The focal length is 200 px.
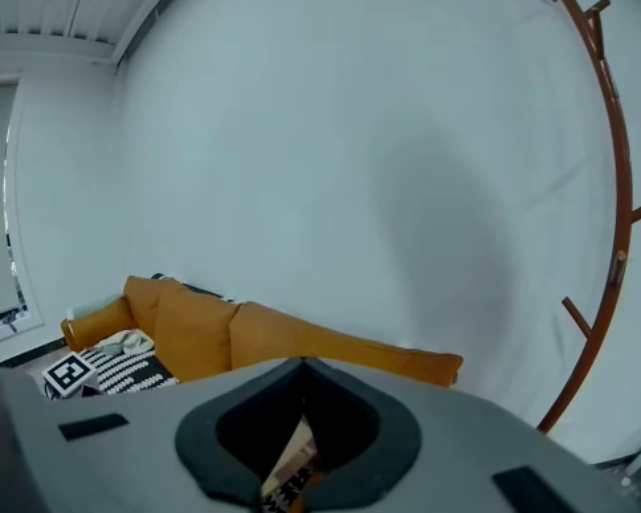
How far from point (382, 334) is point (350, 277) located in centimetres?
18.5

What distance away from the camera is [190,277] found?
2.837 ft

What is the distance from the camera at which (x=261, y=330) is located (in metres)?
0.458

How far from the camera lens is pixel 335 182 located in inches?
20.26

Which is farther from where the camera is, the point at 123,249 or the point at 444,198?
the point at 123,249

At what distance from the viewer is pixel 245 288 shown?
28.20 inches

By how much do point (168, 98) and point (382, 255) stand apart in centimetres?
136.9

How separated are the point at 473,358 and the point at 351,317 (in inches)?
14.20

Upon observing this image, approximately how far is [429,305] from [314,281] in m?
0.324

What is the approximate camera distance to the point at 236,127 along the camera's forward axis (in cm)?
62.0

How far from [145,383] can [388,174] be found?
111.2 centimetres

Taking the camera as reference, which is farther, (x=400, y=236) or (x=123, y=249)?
(x=123, y=249)

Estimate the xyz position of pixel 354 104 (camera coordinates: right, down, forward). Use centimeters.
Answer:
(9.4, -39.4, 44.5)

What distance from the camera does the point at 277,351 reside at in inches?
16.87

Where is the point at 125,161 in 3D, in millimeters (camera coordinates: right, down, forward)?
(-1525, -762, 1069)

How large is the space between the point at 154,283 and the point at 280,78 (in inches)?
39.30

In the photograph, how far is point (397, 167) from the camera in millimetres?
441

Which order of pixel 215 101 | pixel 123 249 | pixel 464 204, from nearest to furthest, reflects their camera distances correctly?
pixel 464 204 < pixel 215 101 < pixel 123 249

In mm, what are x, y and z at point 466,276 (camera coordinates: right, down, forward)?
(344, 47, 420)

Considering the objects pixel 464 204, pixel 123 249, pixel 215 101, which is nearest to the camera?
pixel 464 204

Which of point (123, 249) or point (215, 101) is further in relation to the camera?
point (123, 249)

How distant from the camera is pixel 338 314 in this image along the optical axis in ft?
1.912

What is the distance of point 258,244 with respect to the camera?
0.664m
